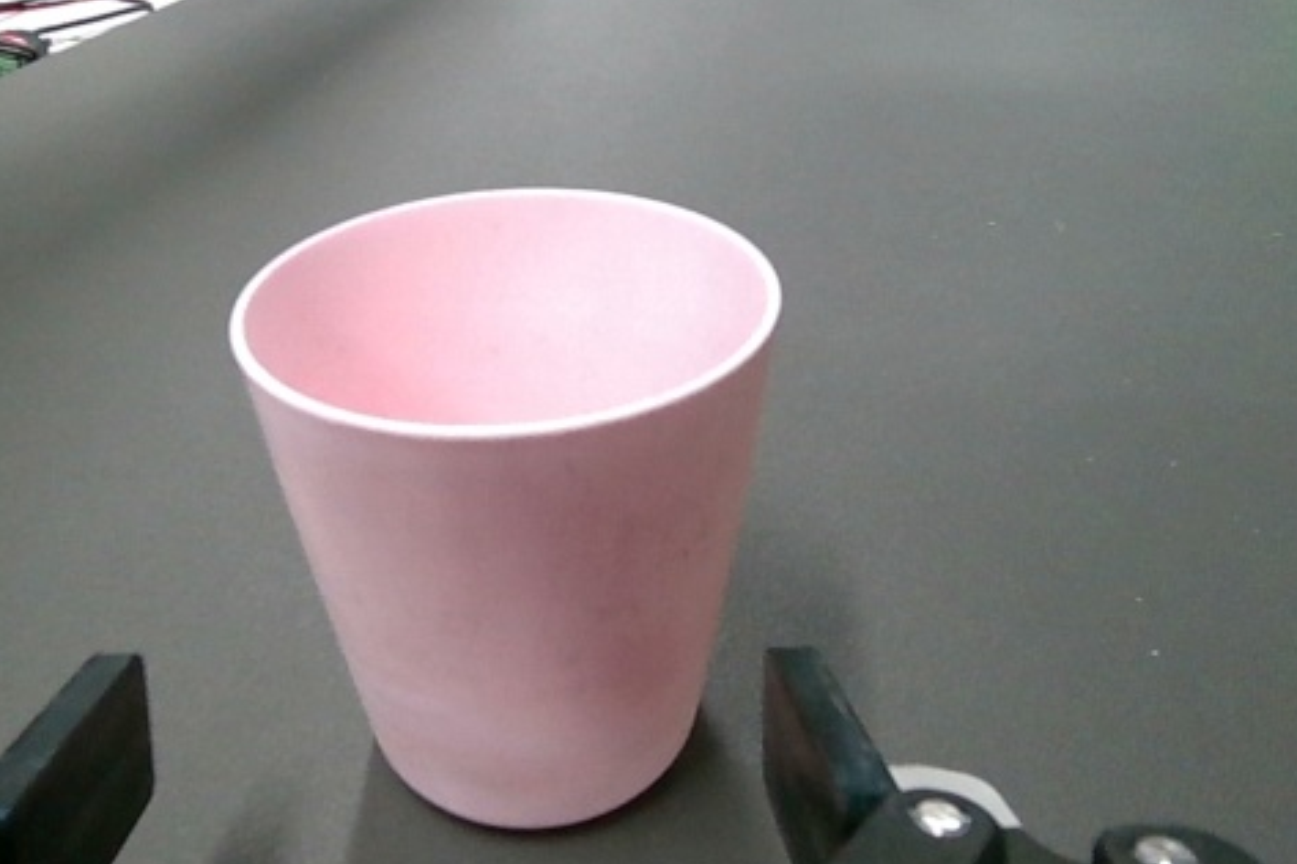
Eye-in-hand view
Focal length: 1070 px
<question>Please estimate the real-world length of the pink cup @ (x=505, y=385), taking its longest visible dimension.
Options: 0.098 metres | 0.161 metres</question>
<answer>0.098 metres</answer>
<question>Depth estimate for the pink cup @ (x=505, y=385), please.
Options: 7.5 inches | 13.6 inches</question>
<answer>7.5 inches</answer>
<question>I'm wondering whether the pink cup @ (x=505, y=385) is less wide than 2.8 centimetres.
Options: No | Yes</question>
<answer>No</answer>
